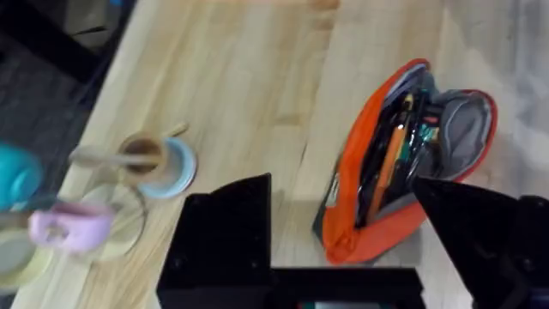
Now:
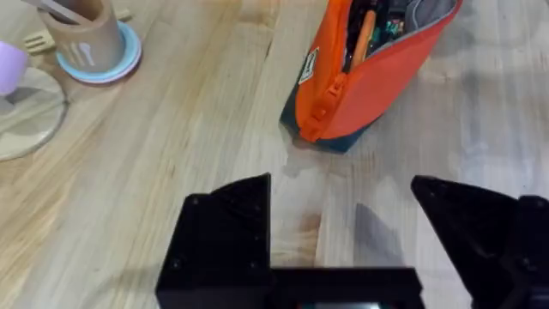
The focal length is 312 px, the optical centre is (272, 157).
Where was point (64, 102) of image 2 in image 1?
[143, 214]
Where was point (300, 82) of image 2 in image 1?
[327, 206]
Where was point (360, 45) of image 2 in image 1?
[384, 169]
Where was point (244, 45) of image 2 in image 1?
[281, 151]
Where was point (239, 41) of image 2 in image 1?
[277, 146]
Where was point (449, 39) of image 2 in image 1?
[497, 129]
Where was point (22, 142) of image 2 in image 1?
[118, 249]
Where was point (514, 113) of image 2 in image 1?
out of view
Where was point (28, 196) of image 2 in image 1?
[125, 292]
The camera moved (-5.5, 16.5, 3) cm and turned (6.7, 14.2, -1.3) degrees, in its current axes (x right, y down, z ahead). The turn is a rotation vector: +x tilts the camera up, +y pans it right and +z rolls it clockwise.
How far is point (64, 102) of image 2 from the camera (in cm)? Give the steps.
In image 1: (143, 214)
Lens distortion: small
With the camera's turn undone = (143, 214) rotated by (-6.7, -14.2, 1.3) degrees = (31, 261)
Parallax in y = 261 - 102 = 159 px
Pixels from centre = 261 - 157 = 104 px
Depth = (focal length * move down - pixels from centre * move ahead) / parallax = (312 * 16.5 - 104 * 3) / 159 = (5148 - 312) / 159 = 4836 / 159 = 30.4 cm
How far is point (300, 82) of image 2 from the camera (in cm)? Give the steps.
In image 1: (327, 206)
Lens distortion: small
With the camera's turn undone = (327, 206) rotated by (-6.7, -14.2, 1.3) degrees = (248, 244)
Parallax in y = 244 - 82 = 162 px
Pixels from centre = 244 - 157 = 87 px
Depth = (focal length * move down - pixels from centre * move ahead) / parallax = (312 * 16.5 - 87 * 3) / 162 = (5148 - 261) / 162 = 4887 / 162 = 30.2 cm
